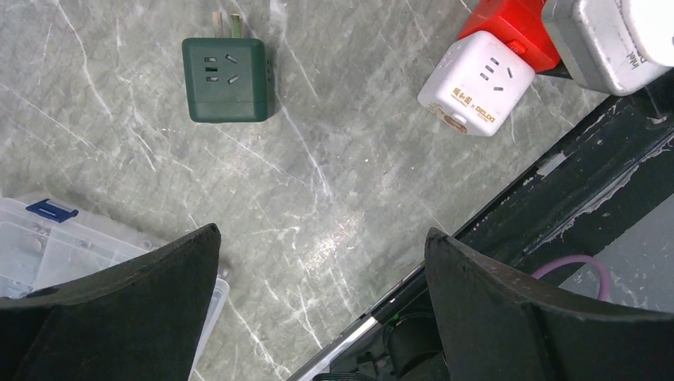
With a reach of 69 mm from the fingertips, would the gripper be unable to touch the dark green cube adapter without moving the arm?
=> Yep.
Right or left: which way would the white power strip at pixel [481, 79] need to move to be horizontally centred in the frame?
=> Left.
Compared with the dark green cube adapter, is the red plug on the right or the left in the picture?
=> Right.
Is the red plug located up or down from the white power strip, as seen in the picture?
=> Up.
